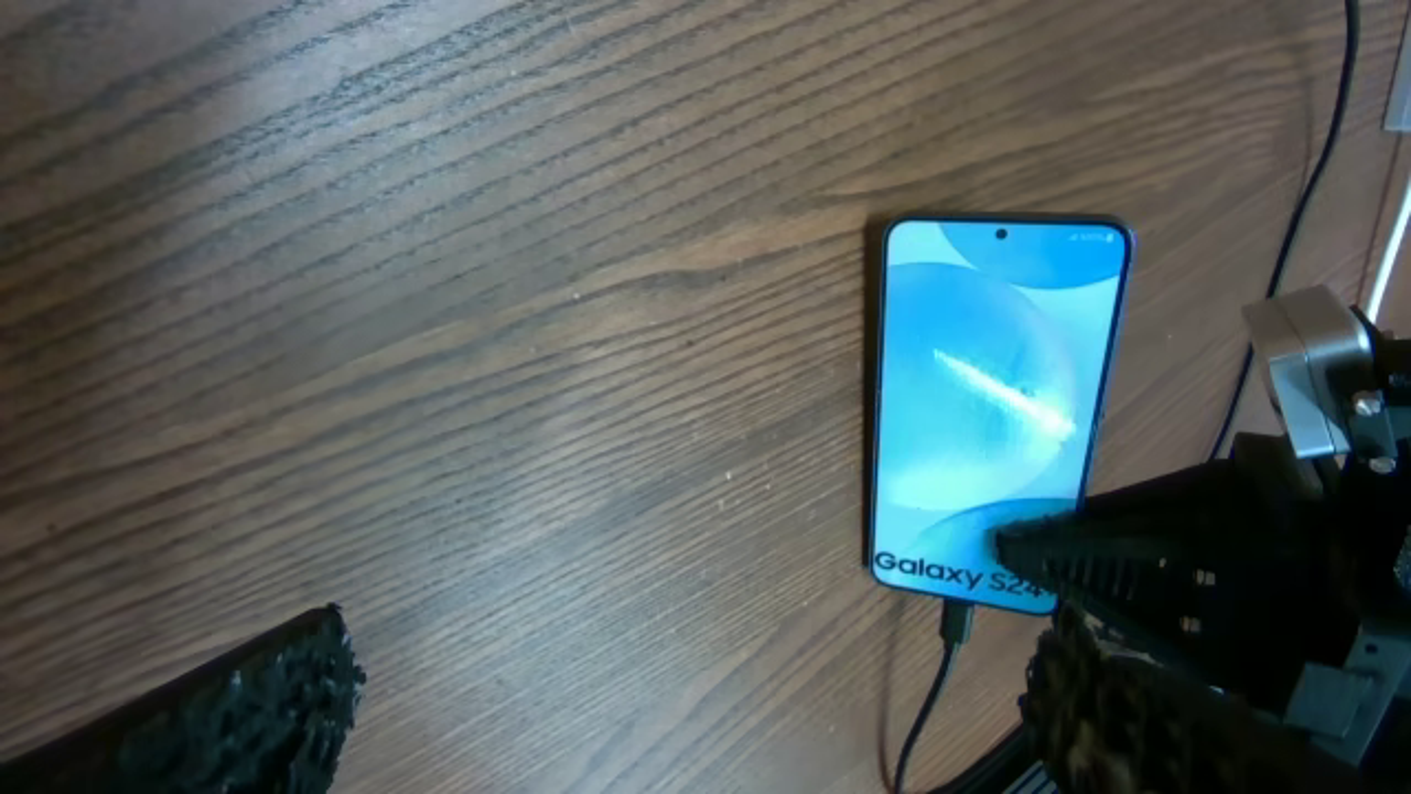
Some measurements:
1. What is the depth value of the phone at (1002, 285)? Round it. Reply in plain English.
Along the camera's viewing axis, the phone at (1002, 285) is 24cm out.
2. Edge to edge, how wide is the phone at (1002, 285)? Round it. Reply in plain English.
The physical width of the phone at (1002, 285) comes out to 8cm.
